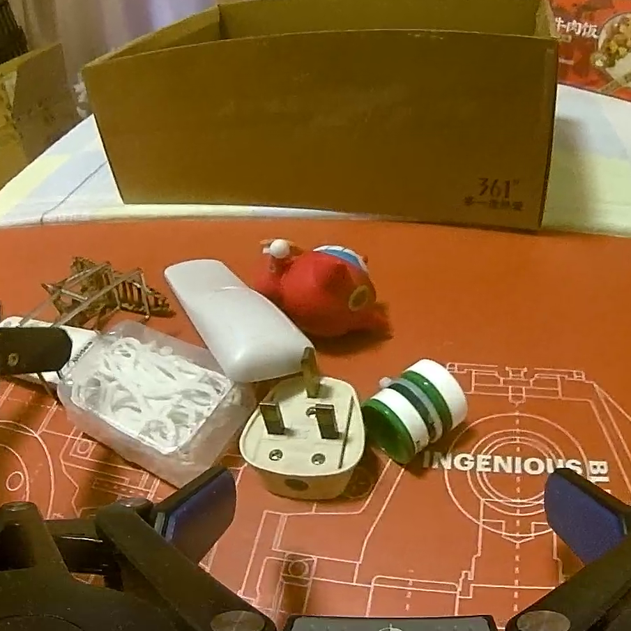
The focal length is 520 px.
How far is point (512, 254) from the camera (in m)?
0.310
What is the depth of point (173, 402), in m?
0.203
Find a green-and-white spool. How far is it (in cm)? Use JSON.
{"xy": [416, 400], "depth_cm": 19.7}
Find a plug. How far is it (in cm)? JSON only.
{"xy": [308, 435], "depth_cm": 19.7}
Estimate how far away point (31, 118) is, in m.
0.909
